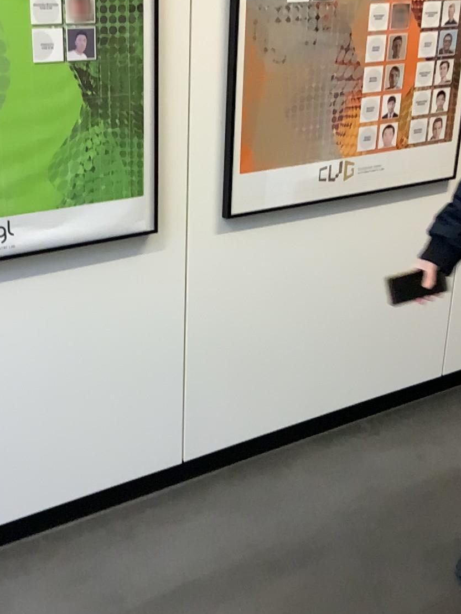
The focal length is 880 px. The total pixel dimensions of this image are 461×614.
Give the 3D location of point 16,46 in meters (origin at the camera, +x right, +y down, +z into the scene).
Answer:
(-0.48, -0.59, 1.95)

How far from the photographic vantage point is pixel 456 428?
10.3 feet

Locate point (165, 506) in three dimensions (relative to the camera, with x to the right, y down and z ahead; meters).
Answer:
(-0.19, 0.58, 2.63)

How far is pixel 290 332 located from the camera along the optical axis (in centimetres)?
279

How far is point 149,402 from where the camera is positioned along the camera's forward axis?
2561 millimetres

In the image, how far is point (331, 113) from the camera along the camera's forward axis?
8.32 ft

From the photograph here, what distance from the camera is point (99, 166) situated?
2.17 metres

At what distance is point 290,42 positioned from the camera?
237 cm

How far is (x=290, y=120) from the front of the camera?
246cm

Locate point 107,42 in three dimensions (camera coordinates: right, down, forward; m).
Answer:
(-0.29, -0.63, 2.07)

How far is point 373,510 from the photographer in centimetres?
266

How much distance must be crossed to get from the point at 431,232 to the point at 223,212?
1.94 feet

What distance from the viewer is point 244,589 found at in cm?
234
